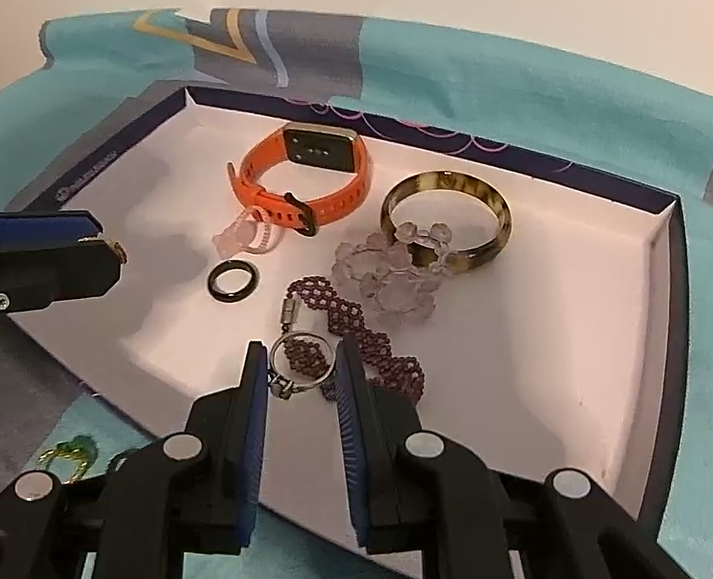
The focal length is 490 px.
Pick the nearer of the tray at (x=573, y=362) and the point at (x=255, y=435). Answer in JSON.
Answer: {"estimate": "point at (x=255, y=435)"}
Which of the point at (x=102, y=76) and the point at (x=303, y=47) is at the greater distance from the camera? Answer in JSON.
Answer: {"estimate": "point at (x=102, y=76)"}
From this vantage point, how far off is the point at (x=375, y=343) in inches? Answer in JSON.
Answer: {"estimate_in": 7.3}
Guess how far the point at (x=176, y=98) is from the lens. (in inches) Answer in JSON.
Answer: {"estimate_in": 10.9}
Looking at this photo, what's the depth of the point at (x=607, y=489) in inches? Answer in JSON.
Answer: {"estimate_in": 5.6}
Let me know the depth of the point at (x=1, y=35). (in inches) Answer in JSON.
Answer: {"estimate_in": 20.7}
